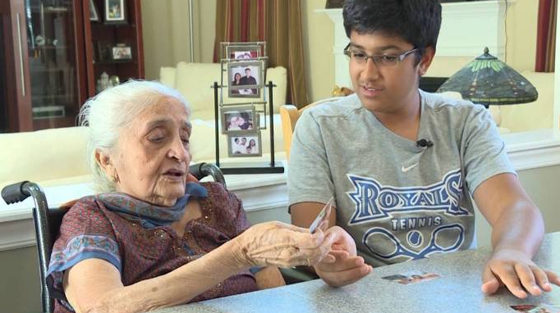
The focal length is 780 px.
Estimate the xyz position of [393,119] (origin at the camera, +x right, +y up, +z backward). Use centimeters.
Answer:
(24, 8, -168)

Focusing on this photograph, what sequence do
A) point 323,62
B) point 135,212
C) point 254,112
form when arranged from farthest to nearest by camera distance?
point 323,62 > point 254,112 > point 135,212

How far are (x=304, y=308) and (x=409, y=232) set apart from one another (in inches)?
20.2

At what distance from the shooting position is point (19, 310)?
5.85 ft

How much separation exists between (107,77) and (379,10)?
561cm

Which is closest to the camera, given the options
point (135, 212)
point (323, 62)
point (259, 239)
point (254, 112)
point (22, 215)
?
point (259, 239)

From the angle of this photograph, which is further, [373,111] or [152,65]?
[152,65]

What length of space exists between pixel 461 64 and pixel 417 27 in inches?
147

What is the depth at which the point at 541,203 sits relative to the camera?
280cm

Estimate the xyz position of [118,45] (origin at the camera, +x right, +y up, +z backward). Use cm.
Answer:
(-144, 99, -696)

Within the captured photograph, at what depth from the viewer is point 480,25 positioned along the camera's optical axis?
506 cm

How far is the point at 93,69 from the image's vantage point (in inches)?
266

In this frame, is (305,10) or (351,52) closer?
(351,52)

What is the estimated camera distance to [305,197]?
160cm

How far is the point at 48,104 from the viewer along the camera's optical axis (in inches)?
261

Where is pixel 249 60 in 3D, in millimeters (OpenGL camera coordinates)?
(-89, 278, -2258)

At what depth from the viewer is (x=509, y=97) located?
2.85 m

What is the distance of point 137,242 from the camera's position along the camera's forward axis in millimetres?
1430

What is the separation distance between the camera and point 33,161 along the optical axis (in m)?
2.52

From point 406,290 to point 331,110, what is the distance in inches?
22.3

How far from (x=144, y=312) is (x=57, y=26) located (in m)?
5.87

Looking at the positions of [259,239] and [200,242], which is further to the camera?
[200,242]

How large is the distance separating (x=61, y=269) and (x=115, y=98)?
0.37 m
